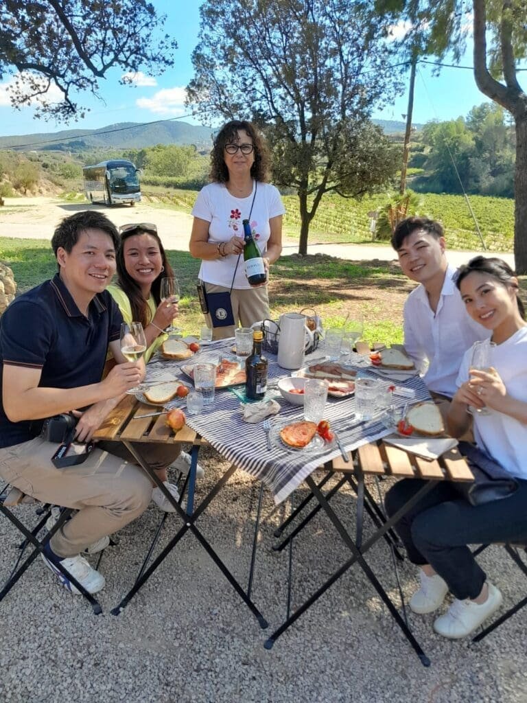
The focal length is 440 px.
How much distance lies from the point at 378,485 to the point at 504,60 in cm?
1108

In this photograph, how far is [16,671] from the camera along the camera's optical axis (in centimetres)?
186

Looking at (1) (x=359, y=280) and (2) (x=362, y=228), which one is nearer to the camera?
(1) (x=359, y=280)

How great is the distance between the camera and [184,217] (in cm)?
2495

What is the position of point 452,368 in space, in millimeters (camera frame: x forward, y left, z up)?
(2584, -1098, -98)

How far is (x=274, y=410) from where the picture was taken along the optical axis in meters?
1.93

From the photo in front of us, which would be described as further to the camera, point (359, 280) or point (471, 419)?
point (359, 280)

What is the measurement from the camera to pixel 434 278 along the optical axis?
254cm

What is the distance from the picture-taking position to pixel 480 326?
247cm

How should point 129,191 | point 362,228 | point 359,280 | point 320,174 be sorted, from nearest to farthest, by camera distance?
point 359,280
point 320,174
point 362,228
point 129,191

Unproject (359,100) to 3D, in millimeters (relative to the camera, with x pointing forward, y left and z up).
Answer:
(12438, -2696, 7014)

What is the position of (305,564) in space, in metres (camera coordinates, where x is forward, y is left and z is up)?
(2.41, -0.23, -1.16)

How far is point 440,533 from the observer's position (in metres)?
1.79

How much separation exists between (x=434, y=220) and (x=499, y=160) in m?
77.2

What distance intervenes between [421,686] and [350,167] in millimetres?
12627

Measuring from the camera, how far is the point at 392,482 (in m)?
3.12

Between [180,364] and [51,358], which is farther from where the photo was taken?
[180,364]

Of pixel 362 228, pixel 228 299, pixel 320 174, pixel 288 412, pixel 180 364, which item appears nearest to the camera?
pixel 288 412

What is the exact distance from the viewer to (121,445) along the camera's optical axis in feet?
8.01

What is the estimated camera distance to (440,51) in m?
10.5

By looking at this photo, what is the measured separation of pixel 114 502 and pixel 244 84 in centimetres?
1303

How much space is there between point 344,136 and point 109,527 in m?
12.6

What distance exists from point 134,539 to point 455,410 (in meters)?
1.90
